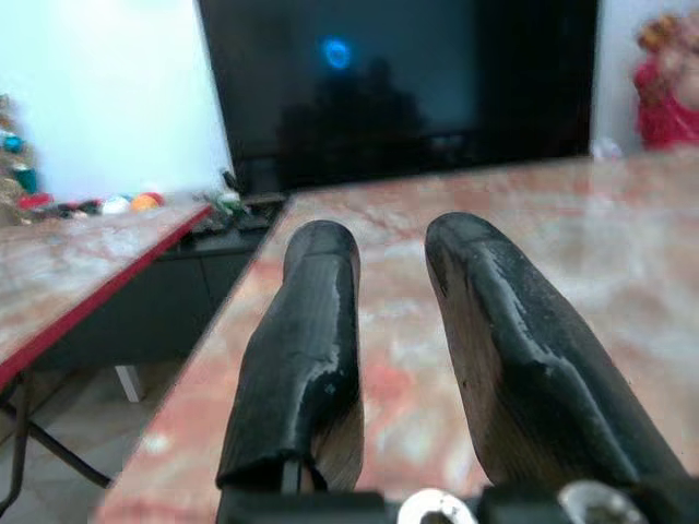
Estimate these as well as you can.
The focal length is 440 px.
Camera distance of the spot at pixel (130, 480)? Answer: 0.242 metres, roughly.
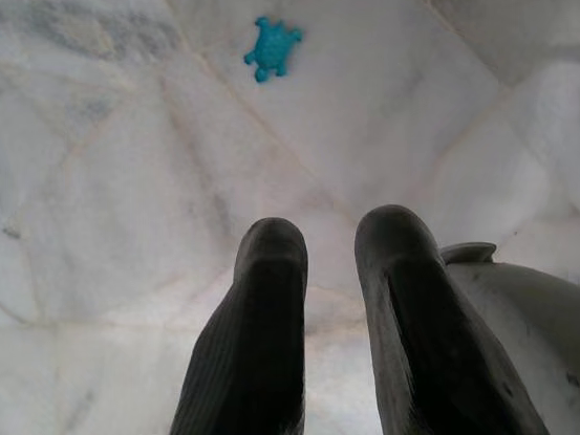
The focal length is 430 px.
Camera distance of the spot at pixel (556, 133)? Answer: 0.575 metres, roughly.
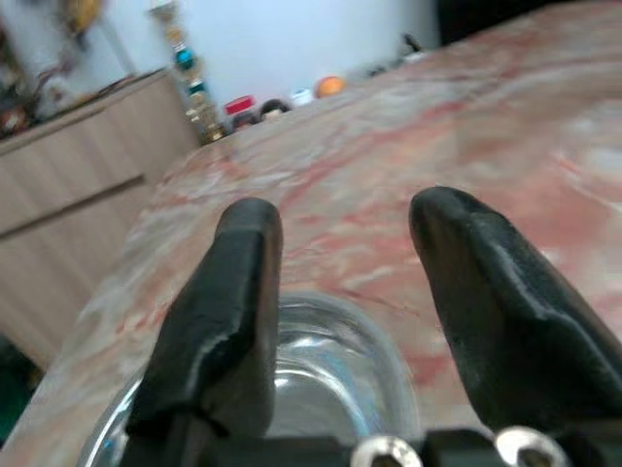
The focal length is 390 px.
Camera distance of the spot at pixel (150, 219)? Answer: 0.588 metres, roughly.
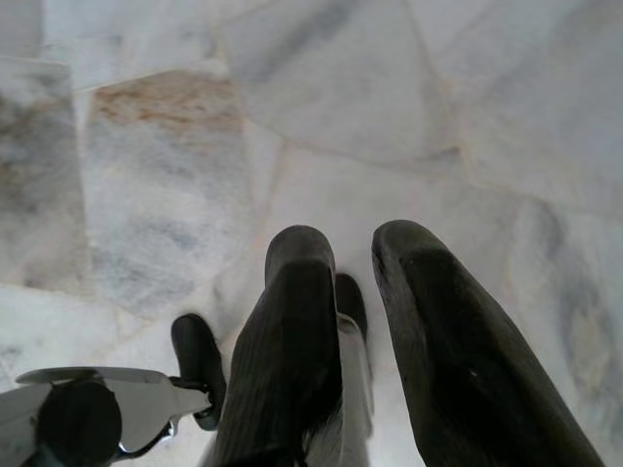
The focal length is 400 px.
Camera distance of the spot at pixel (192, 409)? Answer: 0.549 metres, roughly.
